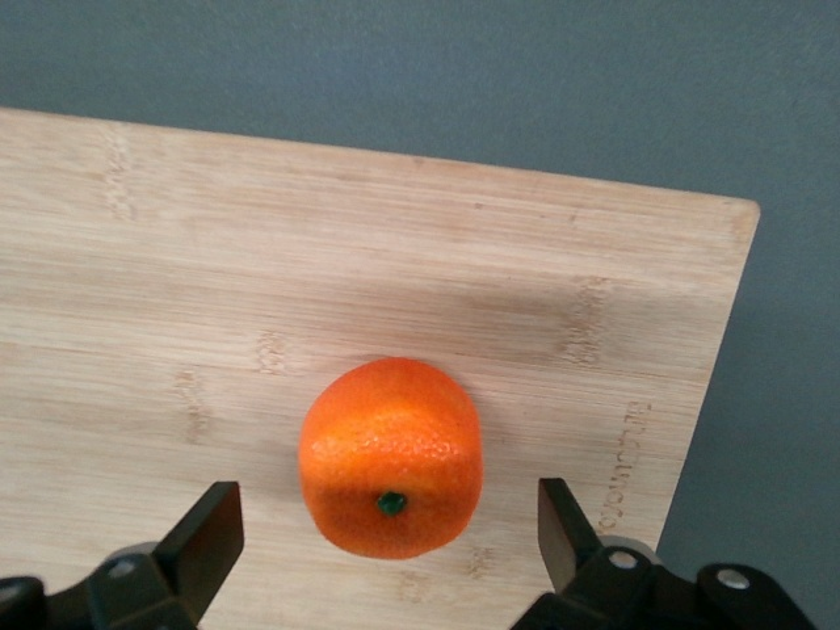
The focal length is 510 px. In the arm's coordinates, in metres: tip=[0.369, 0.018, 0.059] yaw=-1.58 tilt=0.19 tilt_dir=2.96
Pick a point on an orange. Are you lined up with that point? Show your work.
Orange: pixel (389, 449)
Where the gripper would land: (392, 508)
Error right in the image ≈ 0.000 m
Error up in the image ≈ 0.020 m
Image right, in the arm's axes = (cos(yaw), sin(yaw)) = (cos(-1.58), sin(-1.58)) = (-0.009, -1.000)
Image up, in the arm's axes = (-sin(yaw), cos(yaw)) = (1.000, -0.009)
Move = error right * image right + error up * image up = 0.000 * (-0.009, -1.000) + 0.020 * (1.000, -0.009) = (0.020, 0.000) m
Goal = tip + move = (0.369, 0.018) + (0.020, 0.000) = (0.389, 0.018) m
Distance to move = sqrt(0.020^2 + 0.000^2) = 0.02000 m
Lined up (within 0.02 m)? 0.02000 >= 0.02, so no
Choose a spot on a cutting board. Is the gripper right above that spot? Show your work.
Cutting board: pixel (193, 278)
Where the gripper would land: (392, 508)
Error right in the image ≈ -0.080 m
Error up in the image ≈ 0.068 m
Image right, in the arm's axes = (cos(yaw), sin(yaw)) = (cos(-1.58), sin(-1.58)) = (-0.009, -1.000)
Image up, in the arm's axes = (-sin(yaw), cos(yaw)) = (1.000, -0.009)
Move = error right * image right + error up * image up = -0.080 * (-0.009, -1.000) + 0.068 * (1.000, -0.009) = (0.069, 0.079) m
Goal = tip + move = (0.369, 0.018) + (0.069, 0.079) = (0.438, 0.097) m
Distance to move = sqrt(0.069^2 + 0.079^2) = 0.105 m
Lined up (within 0.02 m)? 0.105 >= 0.02, so no
